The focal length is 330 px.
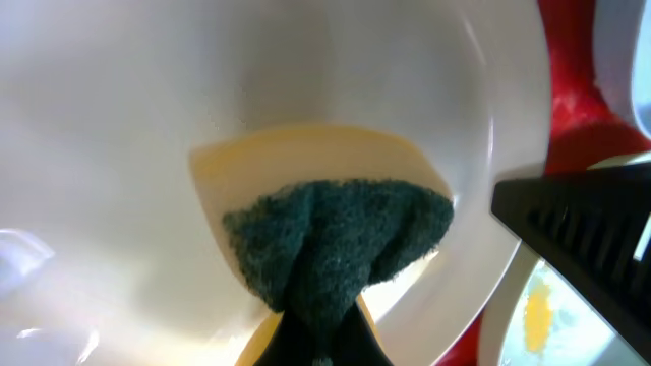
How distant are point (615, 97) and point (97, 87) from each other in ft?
0.593

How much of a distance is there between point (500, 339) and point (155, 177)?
0.166 meters

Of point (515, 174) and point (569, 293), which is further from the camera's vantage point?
point (569, 293)

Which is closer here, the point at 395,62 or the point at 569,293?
the point at 395,62

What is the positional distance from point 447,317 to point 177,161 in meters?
0.139

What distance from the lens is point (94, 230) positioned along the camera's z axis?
0.080 metres

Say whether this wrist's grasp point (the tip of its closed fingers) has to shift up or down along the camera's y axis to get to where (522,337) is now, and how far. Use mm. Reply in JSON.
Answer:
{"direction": "down", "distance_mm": 52}

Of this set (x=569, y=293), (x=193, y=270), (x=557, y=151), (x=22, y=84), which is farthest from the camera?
(x=569, y=293)

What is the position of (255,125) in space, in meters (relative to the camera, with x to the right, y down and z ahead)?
(-0.019, -0.015, 0.086)

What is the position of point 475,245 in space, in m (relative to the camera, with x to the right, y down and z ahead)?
(0.067, 0.028, 0.148)

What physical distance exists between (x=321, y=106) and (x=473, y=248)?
0.334ft

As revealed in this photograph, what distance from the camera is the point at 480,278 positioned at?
153 millimetres

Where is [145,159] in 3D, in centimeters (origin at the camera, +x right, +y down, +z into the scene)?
(-4.3, -0.6, 7.8)

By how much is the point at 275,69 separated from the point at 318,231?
0.042m

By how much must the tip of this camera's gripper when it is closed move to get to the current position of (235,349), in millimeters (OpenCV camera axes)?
(-31, 24, 20)

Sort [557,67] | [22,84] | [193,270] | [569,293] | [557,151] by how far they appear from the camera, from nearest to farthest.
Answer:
1. [22,84]
2. [193,270]
3. [557,67]
4. [557,151]
5. [569,293]

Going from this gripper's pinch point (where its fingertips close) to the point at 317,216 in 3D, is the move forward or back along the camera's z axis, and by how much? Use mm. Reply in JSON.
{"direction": "back", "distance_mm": 26}

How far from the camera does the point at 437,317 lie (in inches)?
6.14

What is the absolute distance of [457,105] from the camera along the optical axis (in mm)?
115

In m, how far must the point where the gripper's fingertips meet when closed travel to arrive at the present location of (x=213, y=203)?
0.042

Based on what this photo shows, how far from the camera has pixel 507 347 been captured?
179 millimetres

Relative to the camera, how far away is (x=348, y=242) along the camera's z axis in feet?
0.224

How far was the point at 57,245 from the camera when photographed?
0.259 ft

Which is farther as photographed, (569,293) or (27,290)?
(569,293)

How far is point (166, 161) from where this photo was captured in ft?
0.263

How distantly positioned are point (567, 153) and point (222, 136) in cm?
15.9

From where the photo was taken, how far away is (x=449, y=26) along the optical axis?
101 millimetres
